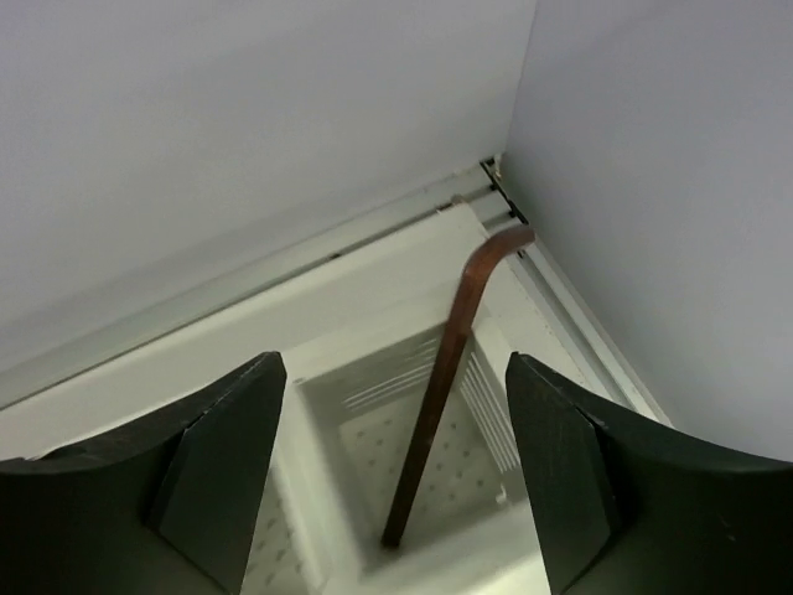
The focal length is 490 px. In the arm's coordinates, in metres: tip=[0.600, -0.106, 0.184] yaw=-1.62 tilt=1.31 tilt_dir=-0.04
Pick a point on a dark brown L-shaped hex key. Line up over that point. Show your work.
Dark brown L-shaped hex key: pixel (434, 384)
Where the gripper would land: (407, 448)
Gap right in the image ~ 0.014 m
Gap up in the image ~ 0.011 m
Image right, in the arm's axes = (cos(yaw), sin(yaw)) = (cos(-1.62), sin(-1.62)) = (-0.049, -0.999)
Image up, in the arm's axes = (-sin(yaw), cos(yaw)) = (0.999, -0.049)
Move = gap right * image right + gap up * image up = 0.014 * (-0.049, -0.999) + 0.011 * (0.999, -0.049) = (0.010, -0.015) m
Target = tip + move = (0.600, -0.106) + (0.010, -0.015) = (0.610, -0.121) m
Length of the move = sqrt(0.010**2 + (-0.015)**2) = 0.018 m
Lined up before the move (within 0.02 m)? 0.018 < 0.02, so yes
